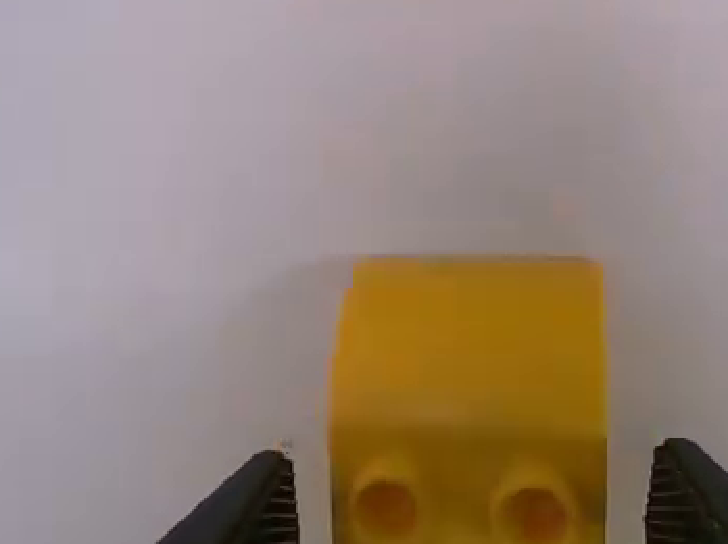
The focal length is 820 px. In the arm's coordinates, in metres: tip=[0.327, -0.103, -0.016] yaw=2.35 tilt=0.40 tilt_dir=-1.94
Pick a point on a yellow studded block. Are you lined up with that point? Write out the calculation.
Yellow studded block: pixel (470, 376)
Going straight down, the gripper lands at: (474, 490)
Error right in the image ≈ 0.001 m
Error up in the image ≈ 0.015 m
Image right, in the arm's axes = (cos(yaw), sin(yaw)) = (cos(2.35), sin(2.35)) = (-0.703, 0.711)
Image up, in the arm's axes = (-sin(yaw), cos(yaw)) = (-0.711, -0.703)
Move = error right * image right + error up * image up = 0.001 * (-0.703, 0.711) + 0.015 * (-0.711, -0.703) = (-0.011, -0.010) m
Target = tip + move = (0.327, -0.103) + (-0.011, -0.010) = (0.316, -0.113) m
Distance to move = sqrt((-0.011)^2 + (-0.010)^2) = 0.015 m
Lined up (within 0.02 m)? 0.015 < 0.02, so yes
